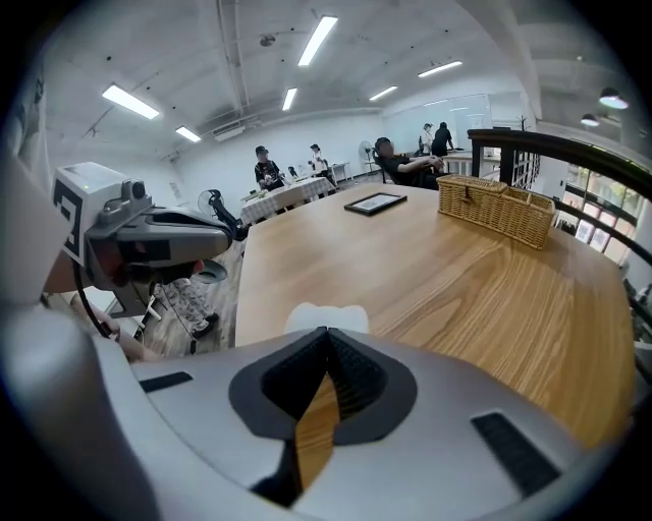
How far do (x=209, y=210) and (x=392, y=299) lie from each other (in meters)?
5.76

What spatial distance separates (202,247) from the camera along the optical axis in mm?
114

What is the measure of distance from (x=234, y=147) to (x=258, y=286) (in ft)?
19.98

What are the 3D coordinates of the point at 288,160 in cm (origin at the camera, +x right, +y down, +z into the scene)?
(-142.1, -343.6, 493.5)

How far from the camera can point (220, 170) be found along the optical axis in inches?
166.74

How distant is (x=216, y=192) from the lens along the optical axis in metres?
2.02

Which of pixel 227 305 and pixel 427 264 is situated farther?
pixel 227 305

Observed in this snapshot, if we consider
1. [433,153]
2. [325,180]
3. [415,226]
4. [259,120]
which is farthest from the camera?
[259,120]

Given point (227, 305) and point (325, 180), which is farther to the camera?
point (325, 180)

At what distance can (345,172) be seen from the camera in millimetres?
5909

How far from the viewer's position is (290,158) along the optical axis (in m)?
4.92

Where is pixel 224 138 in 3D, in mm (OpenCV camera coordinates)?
(-3447, -3890, 3803)

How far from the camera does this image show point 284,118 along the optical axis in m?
4.12

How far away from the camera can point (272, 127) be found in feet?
13.88

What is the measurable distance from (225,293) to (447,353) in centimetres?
219.8

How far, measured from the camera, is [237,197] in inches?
190.27

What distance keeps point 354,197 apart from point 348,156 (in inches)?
241.90
